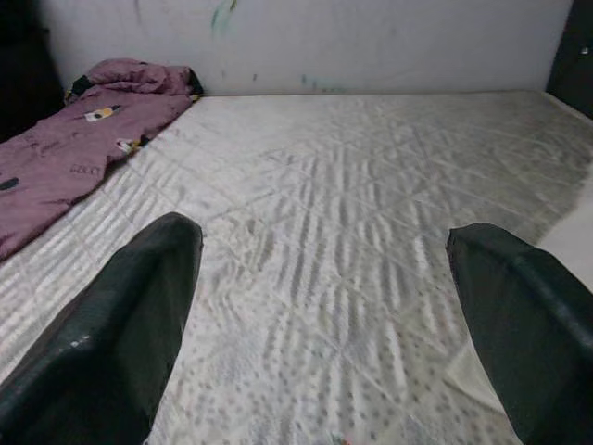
Compared with the spot at [405, 184], is the spot at [372, 413] closer to the camera?
Yes.

Verify: the spot at [41, 283] has smaller depth from the camera than the spot at [143, 302].
No.

Which one is closer to the lens, the spot at [267, 219] or the spot at [45, 132], in this image?
I'd say the spot at [267, 219].

What is the distance between the camera and the spot at [279, 426]?
The spot at [279, 426] sits about 0.400 m away.

How far do you reckon the spot at [372, 413] is from the spot at [41, 283]?
About 0.549 m.

